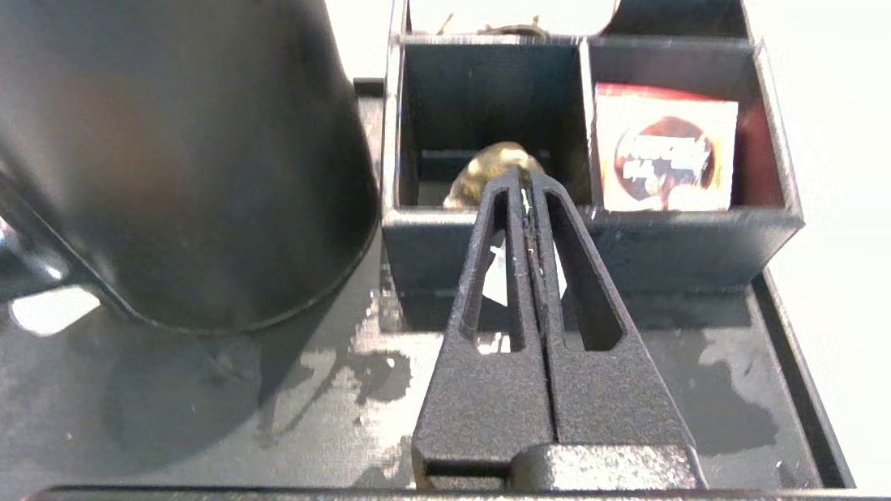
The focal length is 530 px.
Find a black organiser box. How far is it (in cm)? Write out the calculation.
Pixel: (482, 88)
Edge pixels: (384, 133), (783, 133)
Span in pixels = 783 - 384 = 399 px
True span: about 16.4 cm
Depth = focal length * true span / span in pixels = 530 * 16.4 / 399 = 21.8 cm
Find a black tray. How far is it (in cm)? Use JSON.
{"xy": [118, 402], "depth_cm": 21.4}
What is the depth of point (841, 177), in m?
0.299
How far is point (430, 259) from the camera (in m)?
0.215
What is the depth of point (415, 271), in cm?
22.2
